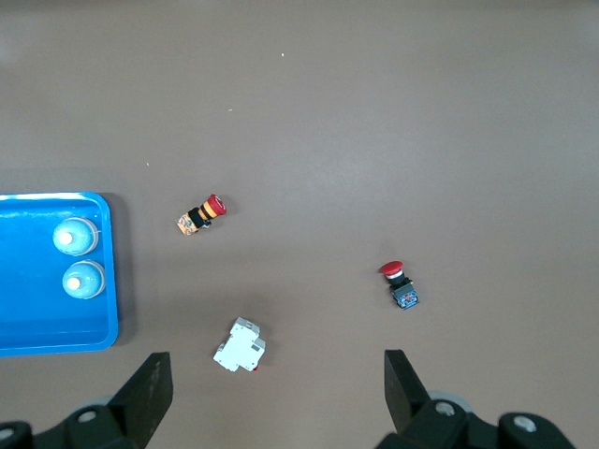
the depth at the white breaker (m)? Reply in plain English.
About 0.598m from the camera.

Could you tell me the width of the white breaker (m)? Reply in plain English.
I'd estimate 0.064m.

